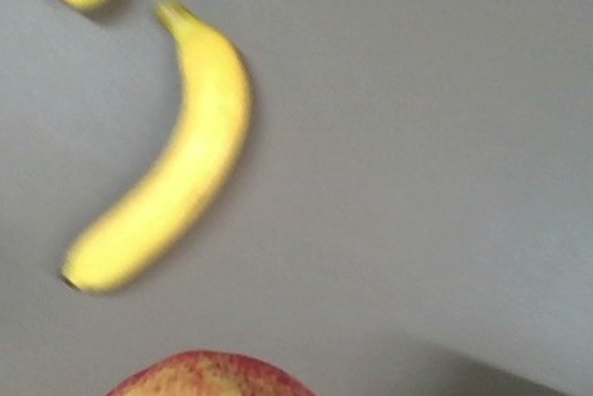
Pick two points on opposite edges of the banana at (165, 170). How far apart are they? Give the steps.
True size ≈ 16.6 cm
Opposite edges: (126, 281), (217, 30)
Apparent size = sqrt((217 - 126)^2 + (281 - 30)^2) = 267 px
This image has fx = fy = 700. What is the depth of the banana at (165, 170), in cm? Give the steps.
Distance = focal length * true size / apparent size = 700 * 16.6 / 267 = 43.5 cm
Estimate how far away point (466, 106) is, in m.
0.444
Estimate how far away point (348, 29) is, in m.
0.442
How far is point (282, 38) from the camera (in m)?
0.445
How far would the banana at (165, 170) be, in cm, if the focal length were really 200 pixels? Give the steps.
Distance = focal length * true size / apparent size = 200 * 16.6 / 267 = 12.4 cm
